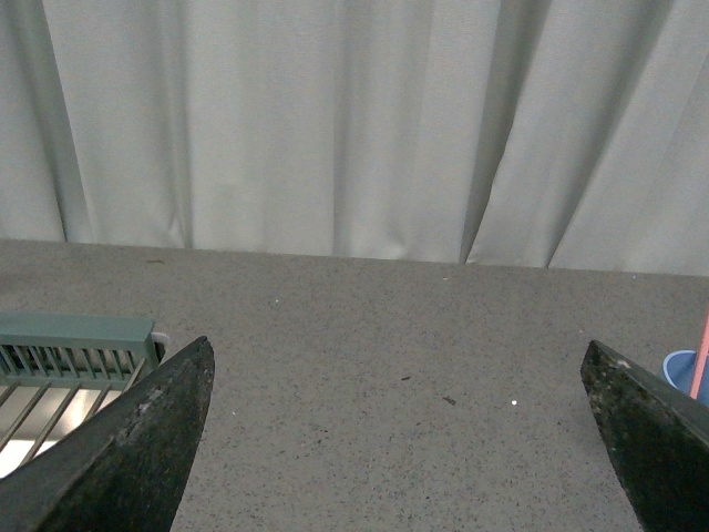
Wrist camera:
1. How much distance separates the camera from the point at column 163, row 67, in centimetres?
Depth: 53.2 centimeters.
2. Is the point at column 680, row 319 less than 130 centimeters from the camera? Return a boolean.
true
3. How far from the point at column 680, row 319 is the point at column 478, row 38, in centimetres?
The distance is about 44.2 centimeters.
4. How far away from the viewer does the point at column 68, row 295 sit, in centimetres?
54.7 centimeters, roughly.
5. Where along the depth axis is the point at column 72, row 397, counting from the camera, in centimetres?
Its depth is about 44.4 centimeters.
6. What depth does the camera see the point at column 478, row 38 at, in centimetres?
Somewhere near 49.1 centimeters.
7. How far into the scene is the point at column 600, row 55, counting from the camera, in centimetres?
Somewhere near 49.8 centimeters.
